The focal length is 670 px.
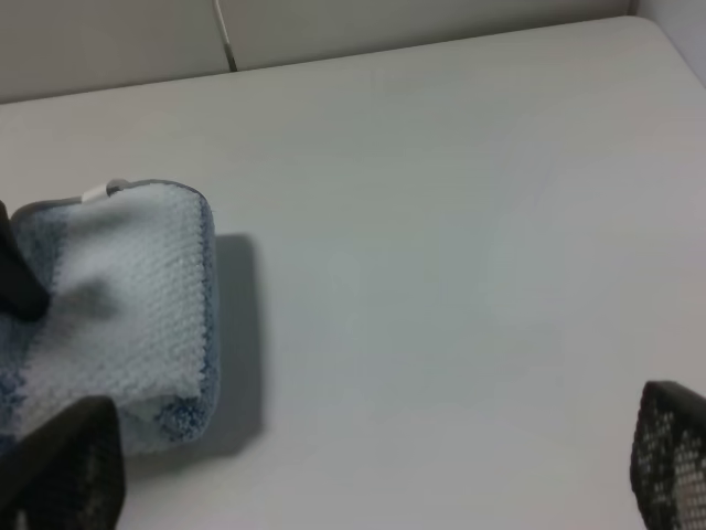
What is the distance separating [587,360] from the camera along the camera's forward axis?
0.421 meters

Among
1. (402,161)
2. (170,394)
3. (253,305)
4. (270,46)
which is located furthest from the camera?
(270,46)

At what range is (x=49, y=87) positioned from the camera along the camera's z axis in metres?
0.666

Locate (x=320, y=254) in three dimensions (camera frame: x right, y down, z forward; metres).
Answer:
(-0.026, -0.010, 0.496)

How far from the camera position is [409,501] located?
0.375 metres

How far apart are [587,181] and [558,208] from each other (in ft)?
0.119

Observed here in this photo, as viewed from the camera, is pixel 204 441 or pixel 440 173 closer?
pixel 204 441

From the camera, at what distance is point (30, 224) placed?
440 mm

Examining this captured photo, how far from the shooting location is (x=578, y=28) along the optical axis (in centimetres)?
64.6

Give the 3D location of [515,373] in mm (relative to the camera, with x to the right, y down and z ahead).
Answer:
(99, 66, 419)

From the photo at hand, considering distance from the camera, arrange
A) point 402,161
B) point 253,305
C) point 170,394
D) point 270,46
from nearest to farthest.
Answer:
point 170,394
point 253,305
point 402,161
point 270,46

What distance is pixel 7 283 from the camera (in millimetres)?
359

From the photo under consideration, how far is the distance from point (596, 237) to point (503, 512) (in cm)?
21.3

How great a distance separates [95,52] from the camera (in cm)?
64.2

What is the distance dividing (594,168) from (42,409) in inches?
16.43

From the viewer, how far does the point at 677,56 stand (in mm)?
606

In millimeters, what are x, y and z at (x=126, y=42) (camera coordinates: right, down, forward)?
(-216, -211, 637)

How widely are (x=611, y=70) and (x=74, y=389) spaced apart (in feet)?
1.665

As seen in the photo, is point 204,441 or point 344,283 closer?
point 204,441

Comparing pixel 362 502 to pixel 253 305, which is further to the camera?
pixel 253 305

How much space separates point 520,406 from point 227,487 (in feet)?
0.585

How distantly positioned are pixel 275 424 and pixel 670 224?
1.017 feet

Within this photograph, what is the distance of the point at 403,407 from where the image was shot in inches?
16.17
